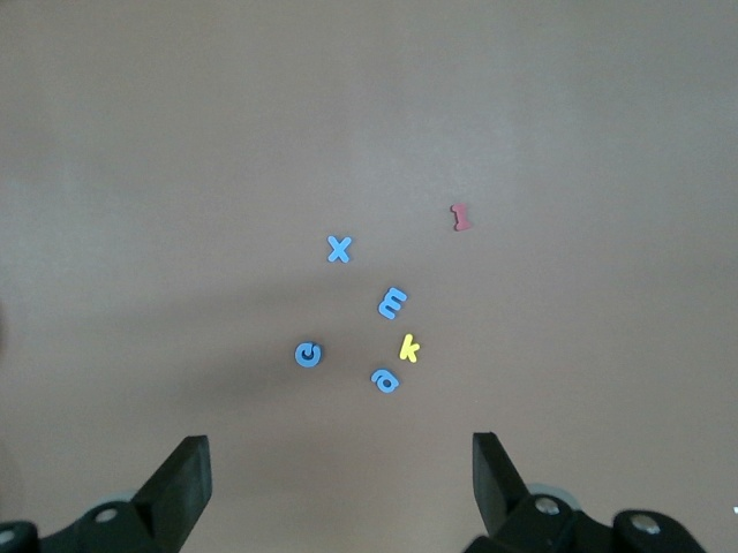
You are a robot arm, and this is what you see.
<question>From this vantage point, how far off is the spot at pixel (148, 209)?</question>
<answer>0.556 m</answer>
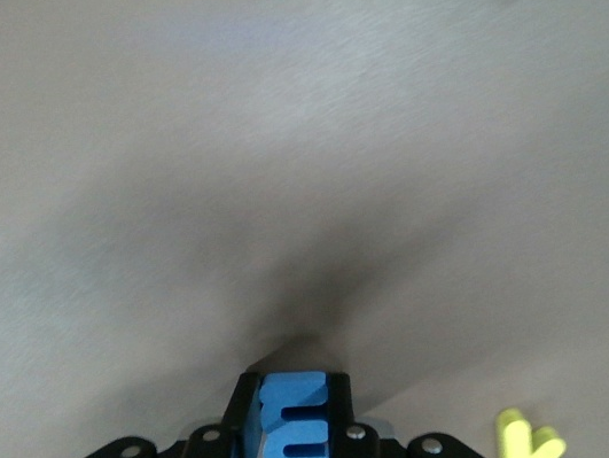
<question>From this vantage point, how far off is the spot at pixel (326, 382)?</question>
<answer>0.149 m</answer>
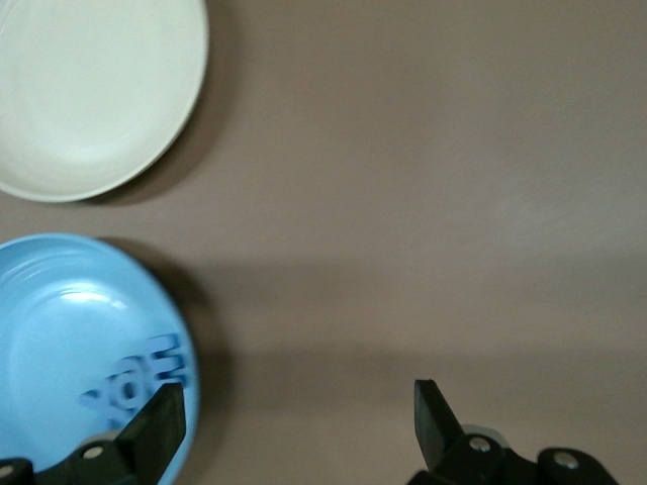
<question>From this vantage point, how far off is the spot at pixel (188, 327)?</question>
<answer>0.268 m</answer>
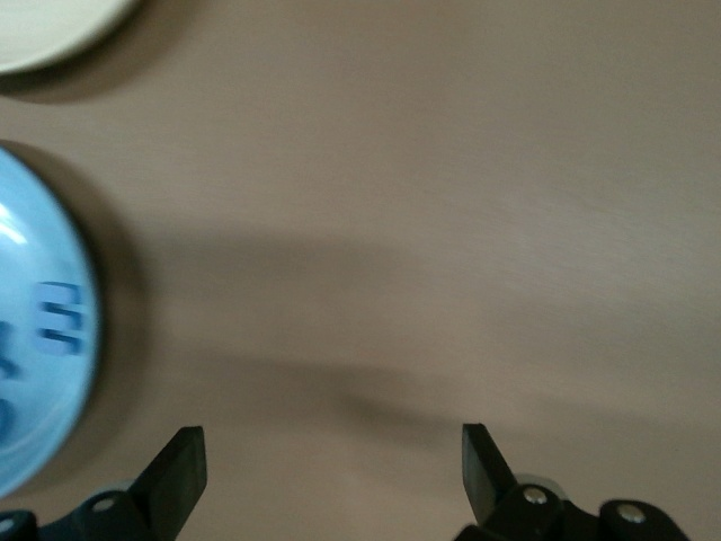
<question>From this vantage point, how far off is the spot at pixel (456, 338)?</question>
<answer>0.224 m</answer>
